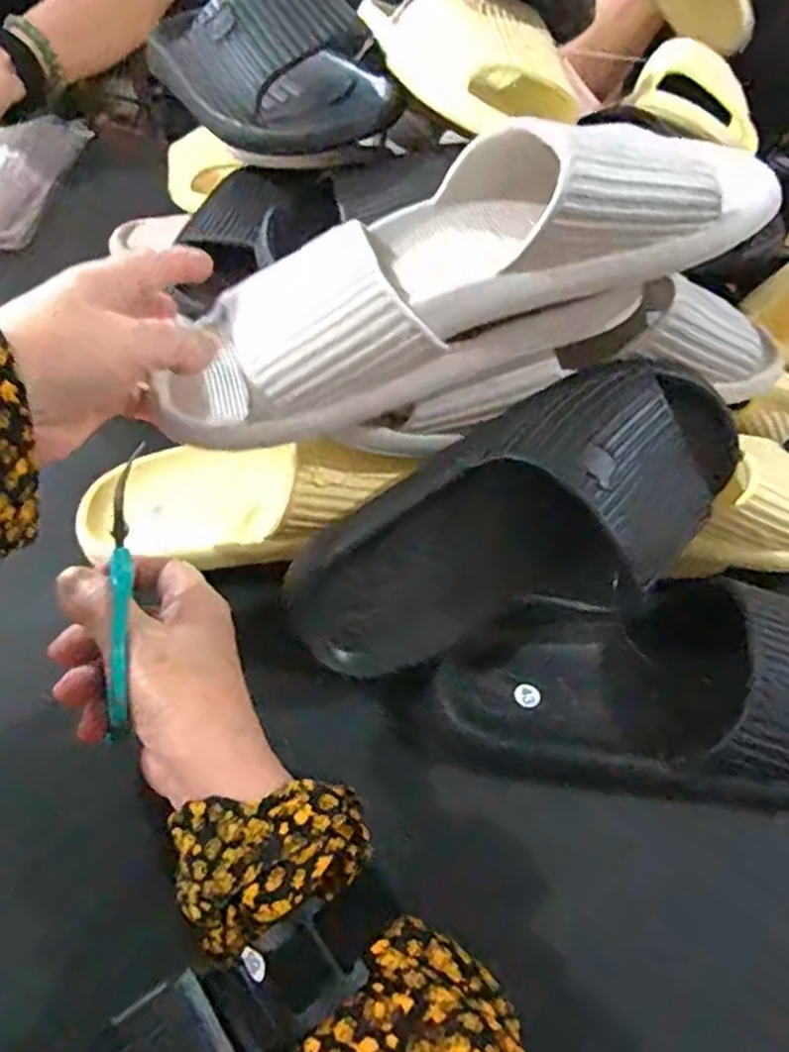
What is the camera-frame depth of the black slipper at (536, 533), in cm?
40.9
